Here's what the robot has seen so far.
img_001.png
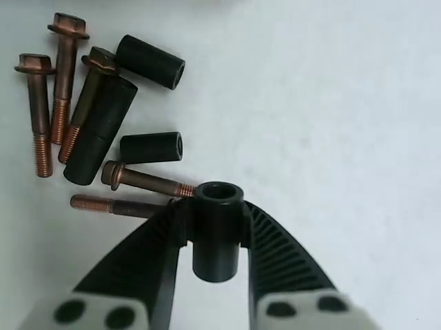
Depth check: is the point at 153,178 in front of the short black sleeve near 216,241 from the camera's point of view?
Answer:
no
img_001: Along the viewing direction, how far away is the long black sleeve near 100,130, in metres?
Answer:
0.175 meters
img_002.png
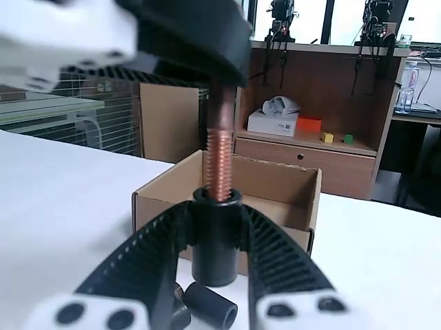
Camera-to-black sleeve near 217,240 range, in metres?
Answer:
0.120 meters
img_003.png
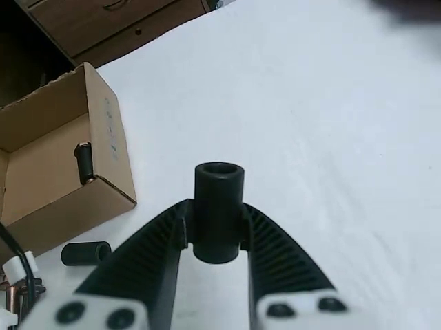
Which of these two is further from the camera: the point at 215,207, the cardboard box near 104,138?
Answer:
the cardboard box near 104,138
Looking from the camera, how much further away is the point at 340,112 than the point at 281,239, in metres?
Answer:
0.149 meters
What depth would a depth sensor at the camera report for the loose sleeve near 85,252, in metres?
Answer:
0.241 meters
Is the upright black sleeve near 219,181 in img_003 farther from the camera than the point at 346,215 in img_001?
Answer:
no
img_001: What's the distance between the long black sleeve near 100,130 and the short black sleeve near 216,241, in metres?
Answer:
0.099 meters
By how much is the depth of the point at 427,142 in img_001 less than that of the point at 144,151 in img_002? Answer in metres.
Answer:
1.085 meters
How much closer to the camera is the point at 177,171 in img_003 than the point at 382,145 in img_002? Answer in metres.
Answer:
0.799 meters
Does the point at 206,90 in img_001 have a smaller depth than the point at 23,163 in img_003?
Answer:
yes
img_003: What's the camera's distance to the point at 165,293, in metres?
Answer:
0.089 meters
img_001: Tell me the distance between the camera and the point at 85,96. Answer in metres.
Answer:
0.174 meters
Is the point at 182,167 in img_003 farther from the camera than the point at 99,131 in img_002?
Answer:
no
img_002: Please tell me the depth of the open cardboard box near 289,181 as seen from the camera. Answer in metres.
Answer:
0.369 meters
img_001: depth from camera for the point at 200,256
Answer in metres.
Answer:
0.127 meters
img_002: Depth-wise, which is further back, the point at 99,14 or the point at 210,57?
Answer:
the point at 210,57
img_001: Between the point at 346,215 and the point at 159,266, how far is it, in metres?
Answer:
0.151 meters
